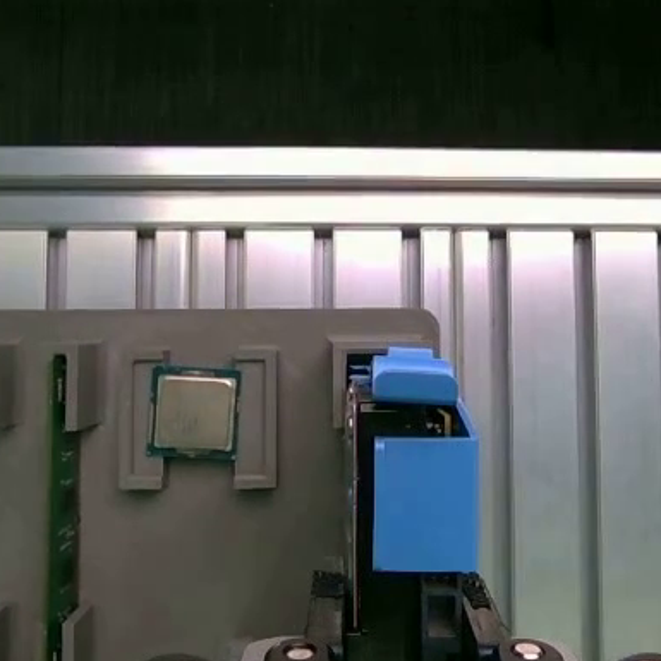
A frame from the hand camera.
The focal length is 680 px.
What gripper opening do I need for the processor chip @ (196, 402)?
About 3.4cm across.
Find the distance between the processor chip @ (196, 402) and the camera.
Its depth is about 27.8cm.
